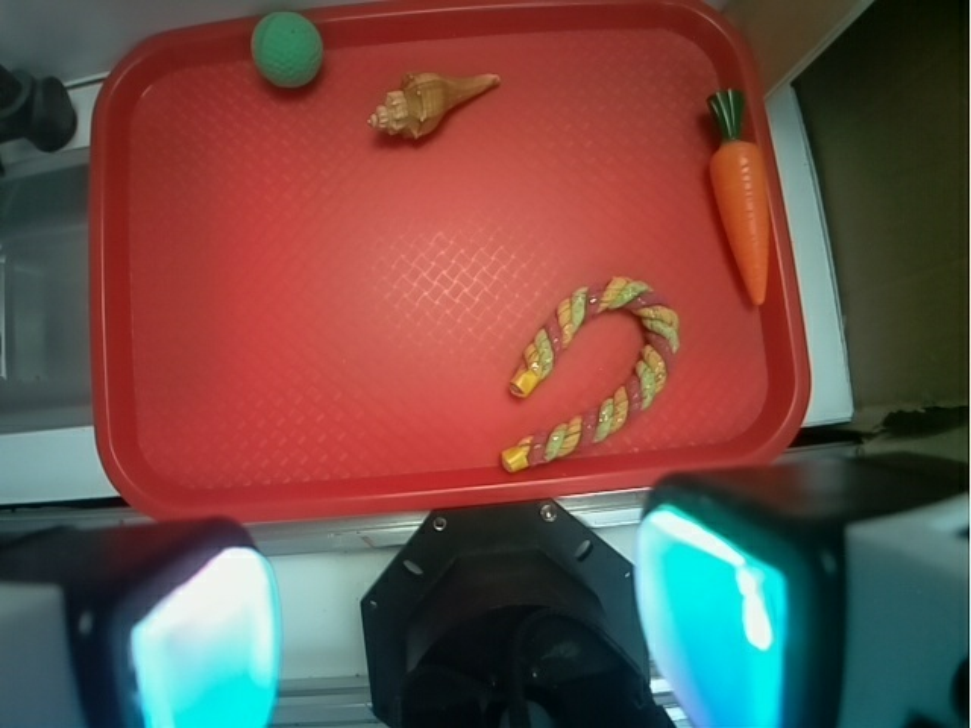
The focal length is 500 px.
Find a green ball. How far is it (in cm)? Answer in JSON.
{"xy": [285, 50], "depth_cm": 27.6}
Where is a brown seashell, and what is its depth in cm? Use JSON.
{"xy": [422, 103], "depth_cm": 27.9}
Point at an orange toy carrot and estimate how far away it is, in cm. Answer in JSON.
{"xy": [742, 205], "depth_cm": 28.0}
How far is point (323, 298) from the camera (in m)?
0.292
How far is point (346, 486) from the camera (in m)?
0.281
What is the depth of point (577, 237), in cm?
29.6
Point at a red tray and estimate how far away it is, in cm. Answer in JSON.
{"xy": [305, 304], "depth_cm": 29.2}
